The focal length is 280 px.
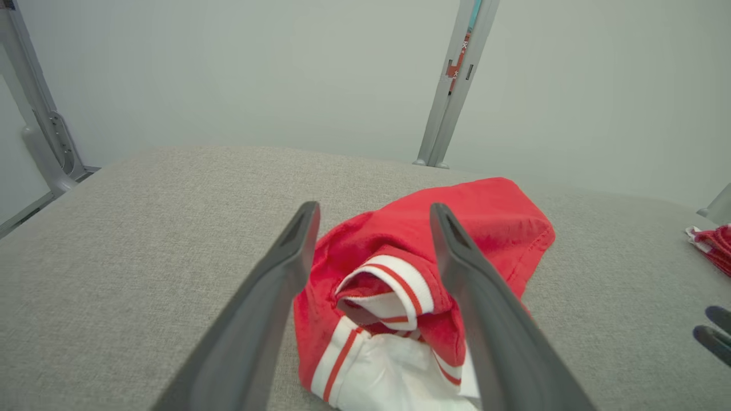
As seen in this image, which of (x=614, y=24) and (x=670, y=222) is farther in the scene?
(x=614, y=24)

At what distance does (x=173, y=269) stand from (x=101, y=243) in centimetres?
8.1

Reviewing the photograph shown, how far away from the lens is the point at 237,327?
6.0 cm

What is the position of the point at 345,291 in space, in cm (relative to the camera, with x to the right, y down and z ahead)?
(-1.2, 5.7, 16.4)

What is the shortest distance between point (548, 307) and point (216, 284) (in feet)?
0.950

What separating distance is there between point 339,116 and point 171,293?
1.881 feet

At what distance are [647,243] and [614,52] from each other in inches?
20.36

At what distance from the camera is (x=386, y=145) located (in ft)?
2.462

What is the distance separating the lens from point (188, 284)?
0.217m

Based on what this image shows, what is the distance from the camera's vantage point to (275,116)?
703mm

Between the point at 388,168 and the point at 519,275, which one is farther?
the point at 388,168

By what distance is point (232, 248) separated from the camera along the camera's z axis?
25.2 centimetres

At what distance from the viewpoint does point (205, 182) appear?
32.8 cm

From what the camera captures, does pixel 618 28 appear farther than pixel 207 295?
Yes

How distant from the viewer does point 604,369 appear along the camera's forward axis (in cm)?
21.0

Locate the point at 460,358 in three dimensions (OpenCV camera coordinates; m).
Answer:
(0.047, 0.081, 0.135)

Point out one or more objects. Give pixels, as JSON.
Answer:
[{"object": "garment", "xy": [491, 212]}]

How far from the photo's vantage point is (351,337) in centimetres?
15.1
